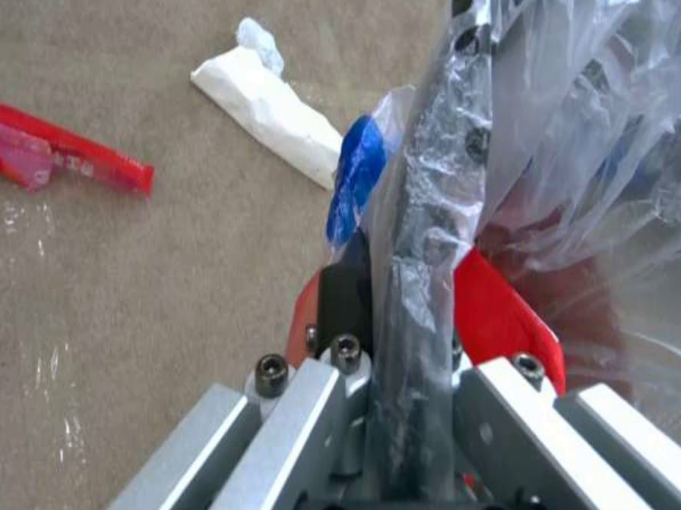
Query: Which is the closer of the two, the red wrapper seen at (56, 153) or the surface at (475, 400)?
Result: The surface at (475, 400), I think.
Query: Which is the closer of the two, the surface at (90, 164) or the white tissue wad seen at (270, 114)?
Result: The surface at (90, 164), I think.
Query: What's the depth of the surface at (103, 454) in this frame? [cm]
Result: Depth: 37.2 cm.
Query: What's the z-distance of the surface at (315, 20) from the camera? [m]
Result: I'd estimate 0.826 m.
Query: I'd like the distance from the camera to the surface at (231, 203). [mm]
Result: The surface at (231, 203) sits about 546 mm away.
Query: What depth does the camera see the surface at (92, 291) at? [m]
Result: Roughly 0.413 m from the viewpoint.
